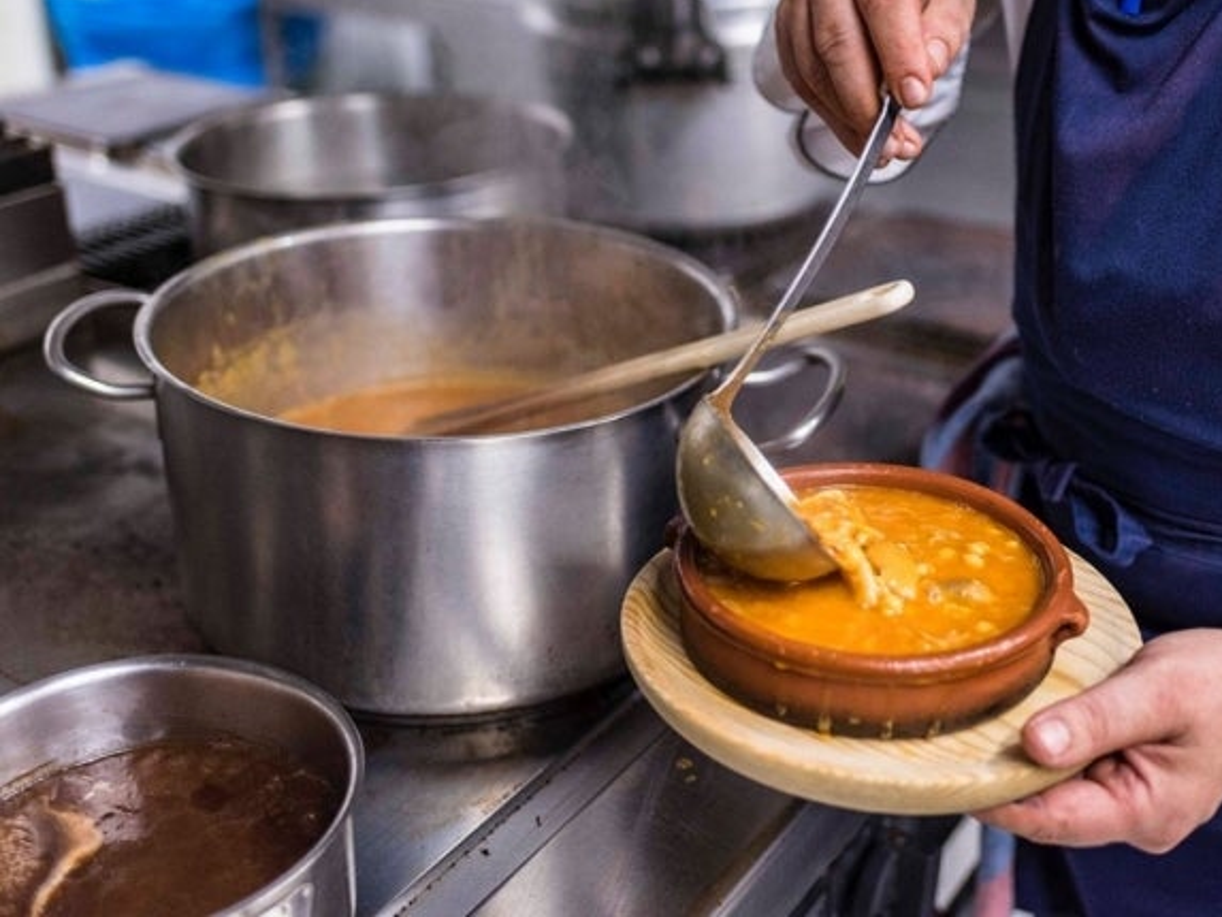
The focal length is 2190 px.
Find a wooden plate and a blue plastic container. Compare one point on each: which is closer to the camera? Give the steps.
Wooden plate: at (864, 760), depth ≈ 97.2 cm
Blue plastic container: at (156, 24), depth ≈ 280.2 cm
Compare the depths: 97.2 < 280.2
Answer: wooden plate
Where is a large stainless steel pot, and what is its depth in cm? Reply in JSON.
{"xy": [416, 512], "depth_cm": 109.4}
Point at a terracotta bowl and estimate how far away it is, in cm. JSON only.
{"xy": [881, 677], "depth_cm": 96.8}
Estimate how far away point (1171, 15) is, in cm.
117.7
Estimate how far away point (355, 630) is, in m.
1.127
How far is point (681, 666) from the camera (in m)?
1.024
